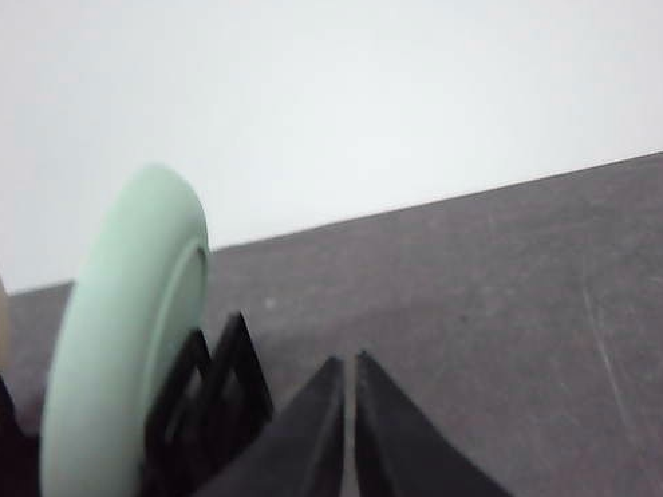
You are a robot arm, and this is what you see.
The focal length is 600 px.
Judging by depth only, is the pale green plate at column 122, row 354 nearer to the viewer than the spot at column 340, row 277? Yes
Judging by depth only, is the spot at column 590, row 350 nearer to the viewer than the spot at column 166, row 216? No
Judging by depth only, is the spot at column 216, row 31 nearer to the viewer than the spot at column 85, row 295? No
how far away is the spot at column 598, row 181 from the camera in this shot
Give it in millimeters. Roughly 664 mm.
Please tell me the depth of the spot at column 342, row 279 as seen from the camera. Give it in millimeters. 592 mm from the camera.
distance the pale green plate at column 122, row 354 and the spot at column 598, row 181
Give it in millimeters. Around 568 mm, point to point.
